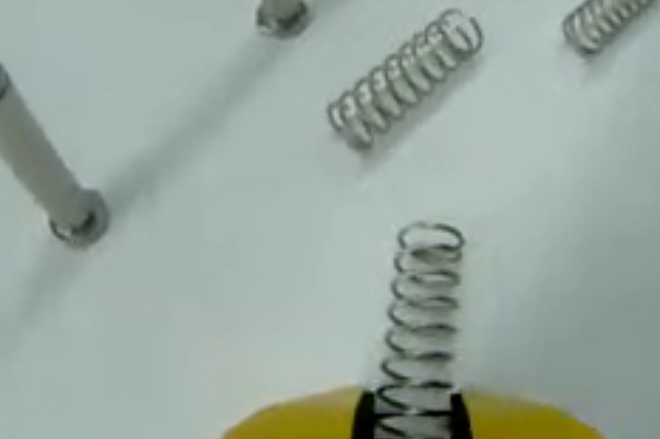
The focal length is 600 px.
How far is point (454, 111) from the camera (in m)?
0.176
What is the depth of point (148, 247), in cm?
14.5
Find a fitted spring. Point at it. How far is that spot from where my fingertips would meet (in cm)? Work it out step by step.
Where the fingertips would meet: pixel (411, 416), depth: about 11.6 cm
Fitted spring: pixel (412, 386), depth: about 12.8 cm
Ahead = object depth - fingertip depth = 12.8 - 11.6 = 1.2 cm
Right of the fingertips: about 0.0 cm
Down from the fingertips: about -0.1 cm
Total distance = sqrt(ahead^2 + right^2 + down^2) = sqrt(1.2^2 + 0.0^2 + (-0.1)^2) = 1.2 cm
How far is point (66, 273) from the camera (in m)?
0.138
